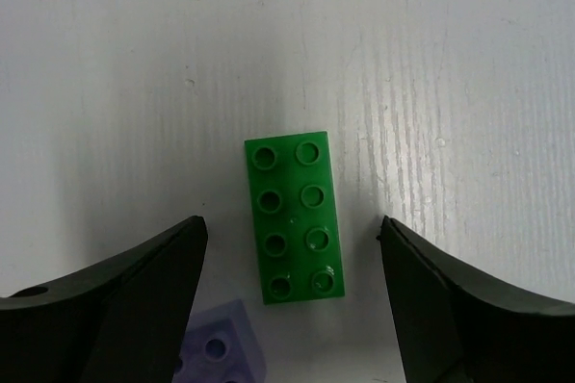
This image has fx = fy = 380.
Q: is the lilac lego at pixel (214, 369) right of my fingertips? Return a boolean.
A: false
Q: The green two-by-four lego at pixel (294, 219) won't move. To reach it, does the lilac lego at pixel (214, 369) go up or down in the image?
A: up
